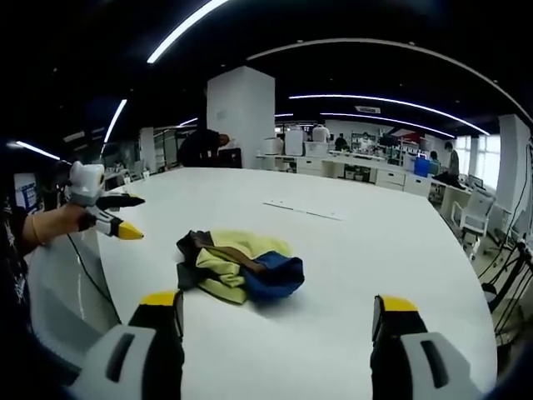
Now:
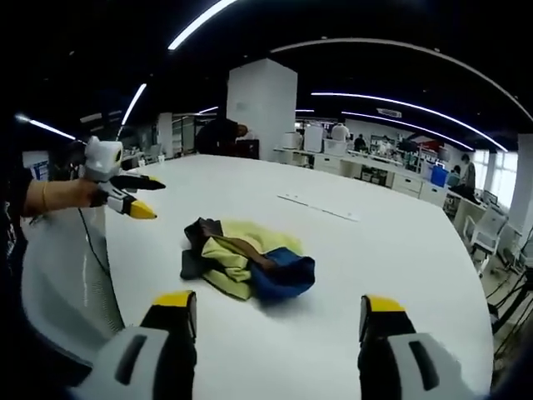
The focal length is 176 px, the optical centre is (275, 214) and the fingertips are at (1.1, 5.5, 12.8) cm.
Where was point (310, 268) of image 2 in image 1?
[298, 268]
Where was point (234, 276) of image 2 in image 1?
[228, 282]
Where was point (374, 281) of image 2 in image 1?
[364, 276]
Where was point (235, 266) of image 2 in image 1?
[228, 273]
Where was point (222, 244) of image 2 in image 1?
[214, 253]
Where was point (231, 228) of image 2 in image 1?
[221, 238]
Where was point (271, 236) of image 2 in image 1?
[260, 241]
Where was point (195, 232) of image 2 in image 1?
[187, 245]
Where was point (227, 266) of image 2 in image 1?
[221, 273]
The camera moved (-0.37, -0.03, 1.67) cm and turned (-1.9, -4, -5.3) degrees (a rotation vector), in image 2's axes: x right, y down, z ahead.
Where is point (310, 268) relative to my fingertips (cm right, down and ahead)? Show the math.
Match in image 1: (298, 268)
Lens distortion: small
Without the rotation = (298, 268) rotated by (1.9, 4, 5.3) degrees = (305, 265)
Parallax in x = 305 - 310 = -5 px, too small to triangulate
Estimated depth ≈ 23.3 cm
Right of the camera ≈ 4.8 cm
Down from the camera ≈ 7.6 cm
Offset = (right, down, depth) - fingertips = (4.8, 7.6, 23.3) - (1.1, 5.5, 12.8) = (3.7, 2.1, 10.5) cm
If I closed now, would that point be between the fingertips? no
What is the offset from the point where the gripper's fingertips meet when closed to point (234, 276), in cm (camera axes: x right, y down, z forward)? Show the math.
Match in image 1: (228, 282)
Lens distortion: small
Without the rotation = (228, 282) rotated by (1.9, 4, 5.3) degrees = (236, 270)
Parallax in y = 270 - 276 = -6 px, too small to triangulate
Estimated depth ≈ 24.6 cm
Right of the camera ≈ -6.1 cm
Down from the camera ≈ 9.3 cm
Offset = (right, down, depth) - fingertips = (-6.1, 9.3, 24.6) - (1.1, 5.5, 12.8) = (-7.2, 3.8, 11.8) cm
If I closed now, would that point be between the fingertips? no
